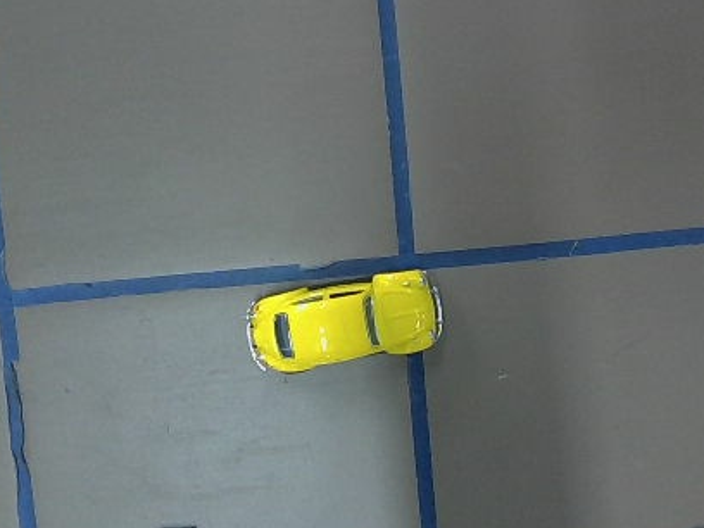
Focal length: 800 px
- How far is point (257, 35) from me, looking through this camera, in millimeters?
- 468 millimeters
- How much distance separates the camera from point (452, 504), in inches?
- 19.1 inches
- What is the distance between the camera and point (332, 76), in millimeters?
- 469 millimeters
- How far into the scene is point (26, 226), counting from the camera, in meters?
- 0.477 meters
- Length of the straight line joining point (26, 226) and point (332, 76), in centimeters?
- 20.1 centimeters
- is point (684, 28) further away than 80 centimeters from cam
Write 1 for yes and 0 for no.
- 0
